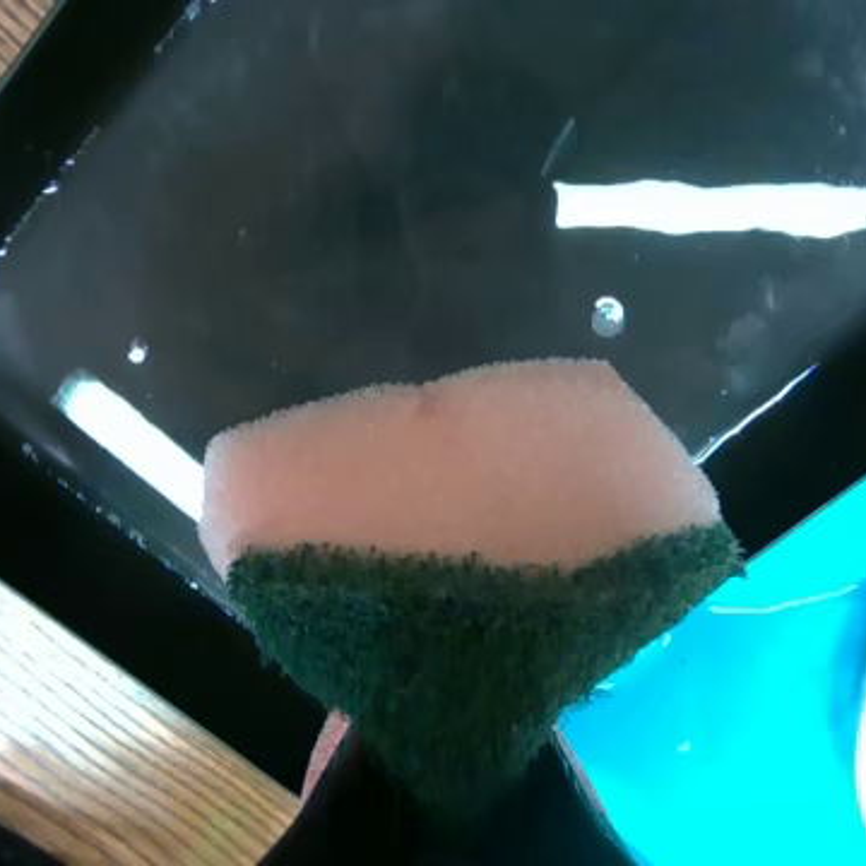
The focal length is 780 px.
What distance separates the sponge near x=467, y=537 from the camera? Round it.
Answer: 7 cm
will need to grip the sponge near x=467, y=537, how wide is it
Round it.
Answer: 5 cm
